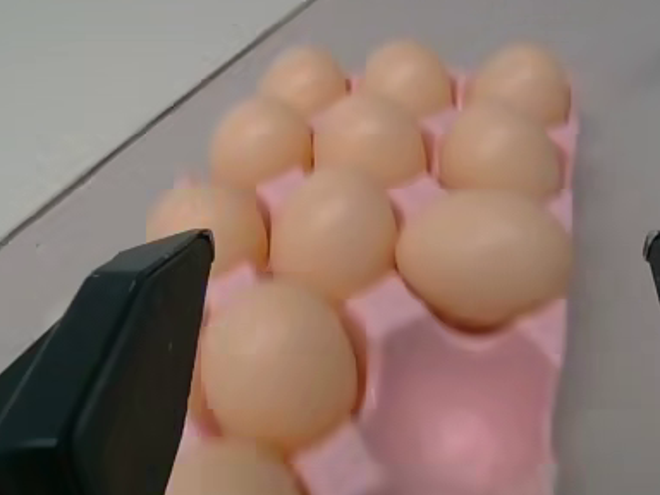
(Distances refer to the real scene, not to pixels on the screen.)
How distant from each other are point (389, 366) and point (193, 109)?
20.5 centimetres

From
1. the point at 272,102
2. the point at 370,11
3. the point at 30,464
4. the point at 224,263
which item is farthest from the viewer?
the point at 370,11

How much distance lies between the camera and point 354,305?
0.178m

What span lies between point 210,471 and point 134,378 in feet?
0.236

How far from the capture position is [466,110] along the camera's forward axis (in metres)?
0.215

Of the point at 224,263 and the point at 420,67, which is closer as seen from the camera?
the point at 224,263

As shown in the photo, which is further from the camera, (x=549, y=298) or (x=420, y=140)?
(x=420, y=140)

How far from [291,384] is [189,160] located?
16.8cm

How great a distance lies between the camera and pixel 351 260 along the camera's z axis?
18.3 centimetres

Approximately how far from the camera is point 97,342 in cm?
7.0

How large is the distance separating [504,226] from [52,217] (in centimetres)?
19.7

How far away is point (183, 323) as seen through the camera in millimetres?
90

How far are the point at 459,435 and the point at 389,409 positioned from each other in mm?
20

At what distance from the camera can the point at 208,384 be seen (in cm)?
16.1

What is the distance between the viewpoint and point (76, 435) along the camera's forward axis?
0.062 m

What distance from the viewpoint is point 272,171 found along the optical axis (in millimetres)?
227

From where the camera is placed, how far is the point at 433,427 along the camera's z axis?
173 mm

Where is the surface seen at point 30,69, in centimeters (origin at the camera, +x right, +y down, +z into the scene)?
(-17.5, -10.4, 39.8)

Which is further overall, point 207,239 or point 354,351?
point 354,351

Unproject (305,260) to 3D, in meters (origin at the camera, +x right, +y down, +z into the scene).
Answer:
(-0.007, 0.003, 0.185)

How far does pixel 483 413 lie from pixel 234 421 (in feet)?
0.206

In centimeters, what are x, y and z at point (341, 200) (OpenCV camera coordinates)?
(0.3, -1.3, 18.9)

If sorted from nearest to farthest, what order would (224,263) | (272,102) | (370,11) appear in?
1. (224,263)
2. (272,102)
3. (370,11)
